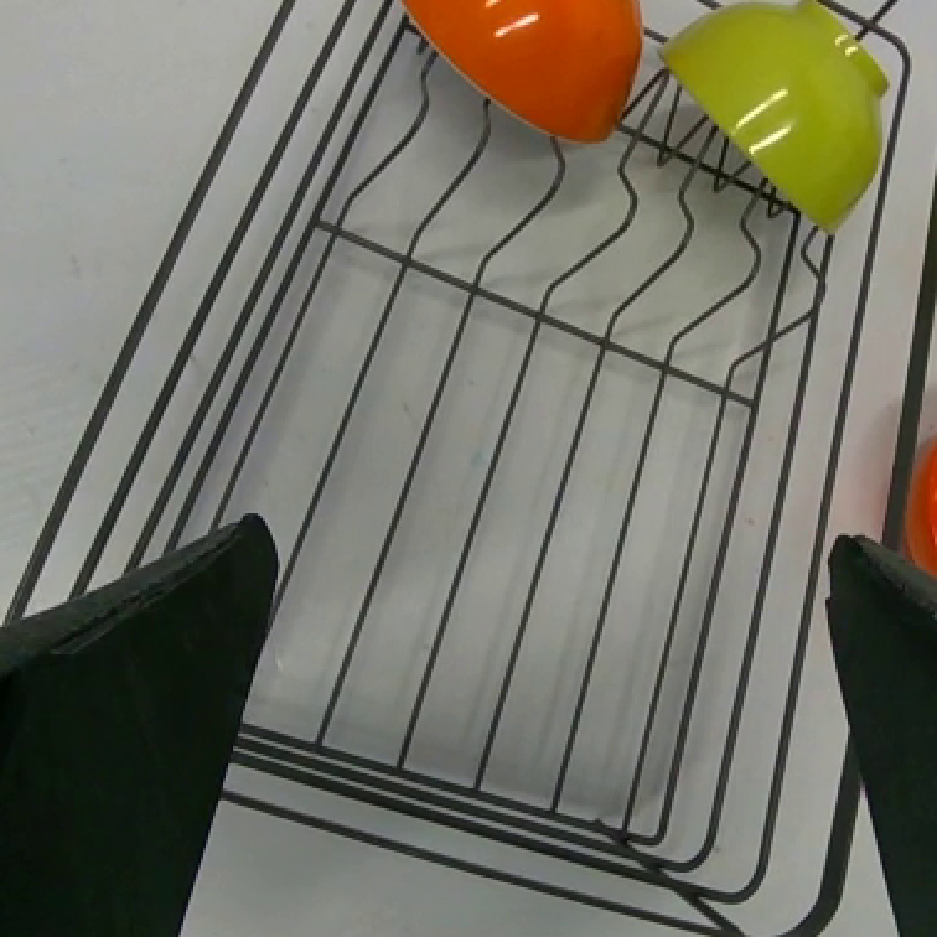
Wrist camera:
Is the lime green bowl at pixel (782, 95) lost if only the right half of the frame is kept?
A: no B: yes
A

To find the lime green bowl at pixel (782, 95) in a copy of this photo flipped top-to-bottom, should you look on the left or right?
A: left B: right
B

